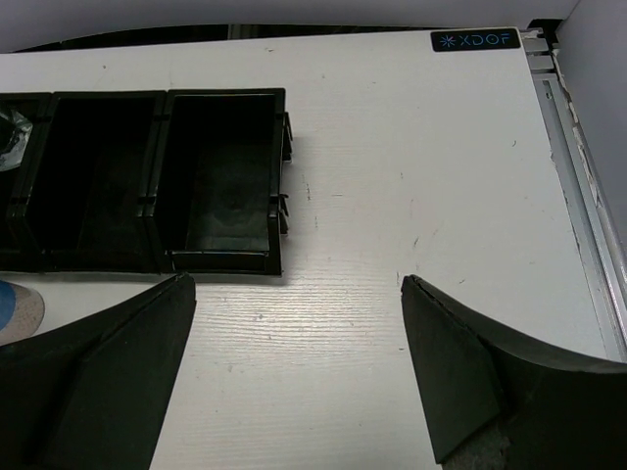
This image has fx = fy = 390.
* **viewer distance to point (124, 26):** 0.537 metres
* **distance from camera to point (332, 117):** 0.456 metres
* **lens-to-point (142, 218) distance:** 0.341 metres
